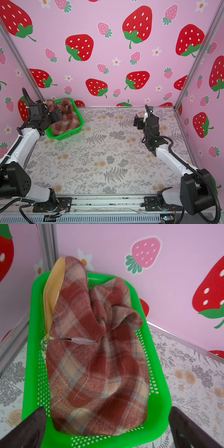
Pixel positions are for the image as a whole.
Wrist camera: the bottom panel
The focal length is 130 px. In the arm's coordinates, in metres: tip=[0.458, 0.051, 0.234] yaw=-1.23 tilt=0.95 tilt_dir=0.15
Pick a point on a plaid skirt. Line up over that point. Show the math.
Plaid skirt: pixel (95, 363)
Spot straight below the gripper: (85, 410)
Gap right in the image ~ 0.006 m
Gap up in the image ~ 0.069 m
Image right, in the arm's axes = (cos(yaw), sin(yaw)) = (cos(-1.23), sin(-1.23)) = (0.334, -0.942)
Image up, in the arm's axes = (-sin(yaw), cos(yaw)) = (0.942, 0.334)
Move = gap right * image right + gap up * image up = 0.006 * (0.334, -0.942) + 0.069 * (0.942, 0.334) = (0.067, 0.017) m
Target = tip + move = (0.458, 0.051) + (0.067, 0.017) = (0.525, 0.068) m
Distance to move = sqrt(0.067**2 + 0.017**2) = 0.069 m
Already lined up (within 0.02 m)? 0.069 >= 0.02, so no
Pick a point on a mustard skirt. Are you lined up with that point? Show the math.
Mustard skirt: pixel (50, 289)
Spot straight below the gripper: (85, 410)
Gap right in the image ~ -0.093 m
Gap up in the image ~ 0.214 m
Image right, in the arm's axes = (cos(yaw), sin(yaw)) = (cos(-1.23), sin(-1.23)) = (0.334, -0.942)
Image up, in the arm's axes = (-sin(yaw), cos(yaw)) = (0.942, 0.334)
Move = gap right * image right + gap up * image up = -0.093 * (0.334, -0.942) + 0.214 * (0.942, 0.334) = (0.171, 0.159) m
Target = tip + move = (0.458, 0.051) + (0.171, 0.159) = (0.629, 0.210) m
Distance to move = sqrt(0.171**2 + 0.159**2) = 0.233 m
Lined up (within 0.02 m)? 0.233 >= 0.02, so no
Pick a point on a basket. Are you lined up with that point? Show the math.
Basket: pixel (31, 379)
Spot straight below the gripper: (85, 410)
Gap right in the image ~ -0.095 m
Gap up in the image ~ 0.045 m
Image right, in the arm's axes = (cos(yaw), sin(yaw)) = (cos(-1.23), sin(-1.23)) = (0.334, -0.942)
Image up, in the arm's axes = (-sin(yaw), cos(yaw)) = (0.942, 0.334)
Move = gap right * image right + gap up * image up = -0.095 * (0.334, -0.942) + 0.045 * (0.942, 0.334) = (0.011, 0.105) m
Target = tip + move = (0.458, 0.051) + (0.011, 0.105) = (0.469, 0.156) m
Distance to move = sqrt(0.011**2 + 0.105**2) = 0.106 m
Lined up (within 0.02 m)? 0.106 >= 0.02, so no
